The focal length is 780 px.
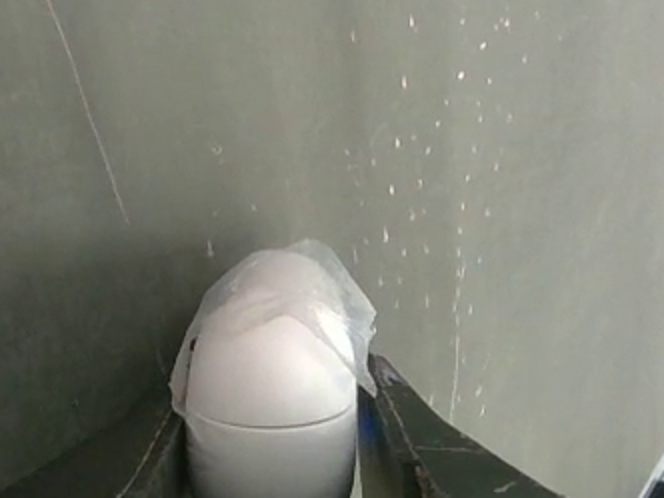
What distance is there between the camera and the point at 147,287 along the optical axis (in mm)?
139

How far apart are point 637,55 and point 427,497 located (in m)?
0.321

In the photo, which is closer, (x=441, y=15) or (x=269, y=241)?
(x=269, y=241)

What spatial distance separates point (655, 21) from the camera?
0.372 metres

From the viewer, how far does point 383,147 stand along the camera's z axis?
19.7 cm

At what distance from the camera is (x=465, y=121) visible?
0.231 meters

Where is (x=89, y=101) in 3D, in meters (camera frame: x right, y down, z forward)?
(-0.039, -0.024, 0.124)

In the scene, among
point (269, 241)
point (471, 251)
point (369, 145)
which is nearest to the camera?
point (269, 241)

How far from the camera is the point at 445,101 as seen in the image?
0.720 ft

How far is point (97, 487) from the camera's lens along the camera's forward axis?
8.3 centimetres

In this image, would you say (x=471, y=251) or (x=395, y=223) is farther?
(x=471, y=251)

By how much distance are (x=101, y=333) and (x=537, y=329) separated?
0.673 feet

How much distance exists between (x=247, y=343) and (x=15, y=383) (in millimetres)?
37

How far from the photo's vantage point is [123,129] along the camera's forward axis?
0.130 meters

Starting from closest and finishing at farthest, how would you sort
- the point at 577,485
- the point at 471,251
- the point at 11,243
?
the point at 11,243 < the point at 471,251 < the point at 577,485

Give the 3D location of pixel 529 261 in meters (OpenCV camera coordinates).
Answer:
(0.070, 0.004, 0.284)

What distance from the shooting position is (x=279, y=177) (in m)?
0.166

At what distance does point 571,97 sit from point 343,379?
0.209m

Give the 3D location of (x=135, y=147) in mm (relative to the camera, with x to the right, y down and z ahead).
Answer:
(-34, -17, 133)

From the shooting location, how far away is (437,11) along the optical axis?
0.210m

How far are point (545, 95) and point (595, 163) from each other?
2.58 inches

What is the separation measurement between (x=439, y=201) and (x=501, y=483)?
0.143m

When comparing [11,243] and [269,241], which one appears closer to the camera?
[11,243]
